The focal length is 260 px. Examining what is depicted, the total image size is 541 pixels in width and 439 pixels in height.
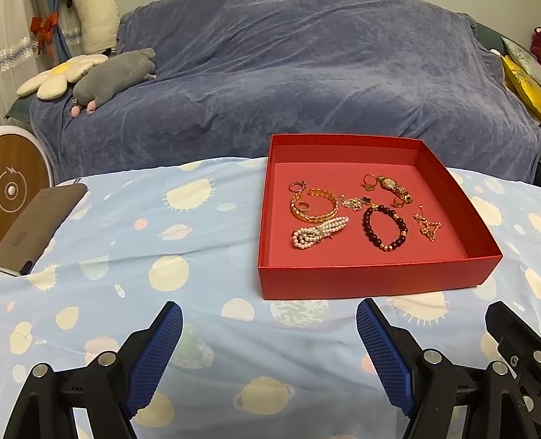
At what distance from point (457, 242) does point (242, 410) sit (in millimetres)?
290

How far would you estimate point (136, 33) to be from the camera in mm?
1052

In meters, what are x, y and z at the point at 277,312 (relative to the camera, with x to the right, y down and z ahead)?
(0.006, 0.081, 0.220)

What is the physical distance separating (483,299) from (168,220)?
38.5 centimetres

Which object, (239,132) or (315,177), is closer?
(315,177)

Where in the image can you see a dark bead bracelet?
[384, 227]

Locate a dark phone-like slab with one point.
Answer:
(39, 223)

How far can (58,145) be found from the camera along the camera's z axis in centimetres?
81.1

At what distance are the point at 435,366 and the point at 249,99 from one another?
808mm

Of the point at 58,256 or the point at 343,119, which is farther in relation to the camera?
the point at 343,119

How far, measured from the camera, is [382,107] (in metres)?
0.71

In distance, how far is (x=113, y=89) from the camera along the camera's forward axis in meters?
0.86

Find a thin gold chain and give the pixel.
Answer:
(428, 225)

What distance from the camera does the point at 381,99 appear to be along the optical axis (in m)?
0.71

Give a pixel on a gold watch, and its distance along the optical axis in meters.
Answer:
(394,188), 0.329 meters

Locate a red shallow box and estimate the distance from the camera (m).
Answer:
(375,278), 0.200 m

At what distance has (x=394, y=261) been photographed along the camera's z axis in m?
0.25

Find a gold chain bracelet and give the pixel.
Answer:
(314, 205)

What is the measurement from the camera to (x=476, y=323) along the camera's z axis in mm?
184

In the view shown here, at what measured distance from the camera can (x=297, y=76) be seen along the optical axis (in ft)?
2.65

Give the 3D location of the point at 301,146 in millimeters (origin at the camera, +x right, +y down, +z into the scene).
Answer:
(45, -109, 378)

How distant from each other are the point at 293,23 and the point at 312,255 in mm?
1117

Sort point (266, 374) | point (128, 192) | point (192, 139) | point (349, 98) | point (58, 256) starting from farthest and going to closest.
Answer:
point (192, 139) > point (349, 98) > point (128, 192) > point (58, 256) > point (266, 374)
